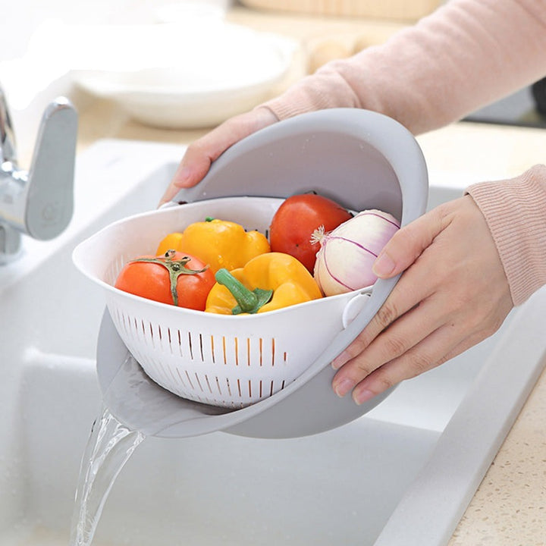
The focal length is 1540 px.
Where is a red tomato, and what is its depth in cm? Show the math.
Location: (160, 281)
Endpoints: (119, 274), (212, 285)
Apparent size = sqrt((212 - 119)^2 + (285 - 274)^2) = 94 px
Real size: about 6.5 cm
Depth = focal length * real size / apparent size = 1540 * 6.5 / 94 = 106.5 cm
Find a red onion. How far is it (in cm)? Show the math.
Location: (352, 251)
Endpoints: (321, 289), (386, 212)
Apparent size = sqrt((386 - 321)^2 + (289 - 212)^2) = 101 px
Real size: about 7.1 cm
Depth = focal length * real size / apparent size = 1540 * 7.1 / 101 = 108.3 cm
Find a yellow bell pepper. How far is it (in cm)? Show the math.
Location: (262, 286)
Endpoints: (208, 296), (311, 277)
Apparent size = sqrt((311 - 208)^2 + (296 - 277)^2) = 105 px
Real size: about 7.3 cm
Depth = focal length * real size / apparent size = 1540 * 7.3 / 105 = 107.1 cm
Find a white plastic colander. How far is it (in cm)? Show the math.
Location: (210, 336)
Endpoints: (80, 245), (305, 368)
Apparent size = sqrt((305 - 80)^2 + (368 - 245)^2) = 256 px
Real size: about 17.3 cm
Depth = focal length * real size / apparent size = 1540 * 17.3 / 256 = 104.1 cm
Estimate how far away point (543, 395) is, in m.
1.131
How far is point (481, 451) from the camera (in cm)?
106.1
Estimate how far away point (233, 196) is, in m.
1.223
